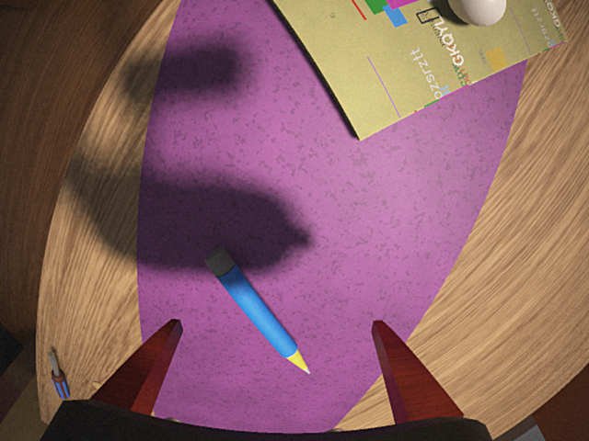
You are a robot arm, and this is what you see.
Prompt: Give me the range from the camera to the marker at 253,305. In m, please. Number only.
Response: 0.161

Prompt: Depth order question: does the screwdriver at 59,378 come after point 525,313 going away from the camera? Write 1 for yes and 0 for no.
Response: 1

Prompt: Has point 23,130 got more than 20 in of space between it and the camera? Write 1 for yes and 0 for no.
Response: 1

